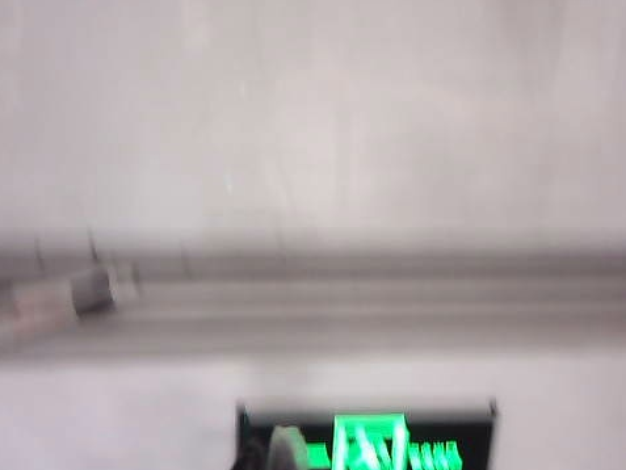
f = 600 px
Q1. Tell me the distance between the camera and the point at (x=169, y=376). [mm] A rough figure will do.
A1. 439 millimeters or so.

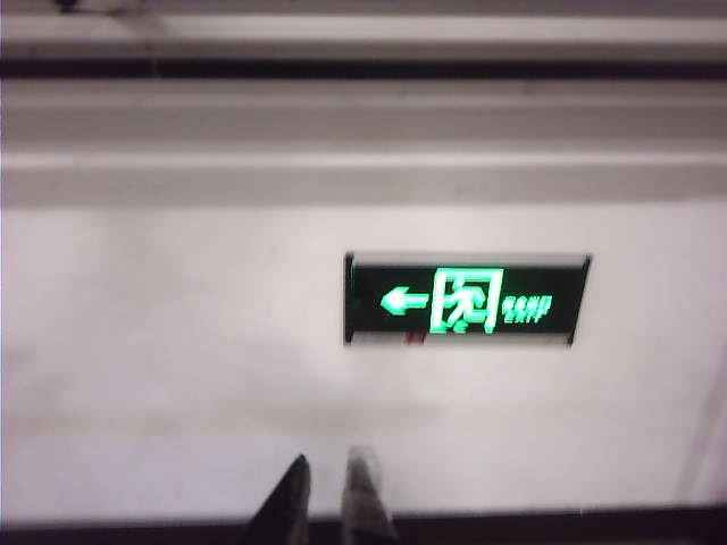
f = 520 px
Q2. Tell me the distance between the camera and the point at (x=692, y=27). [mm] A rough figure will do.
A2. 344 millimeters or so.

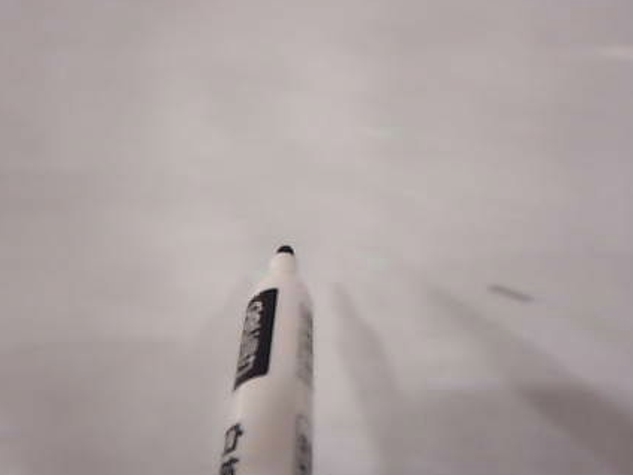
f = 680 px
Q3. Tell me the distance between the camera and the point at (x=263, y=156). [mm] A rough figure will do.
A3. 213 millimeters or so.

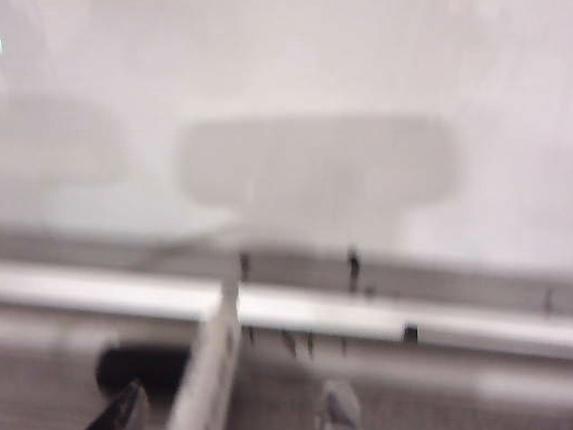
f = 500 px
Q4. Tell me the distance between the camera and the point at (x=250, y=187). [mm] A rough figure will do.
A4. 154 millimeters or so.

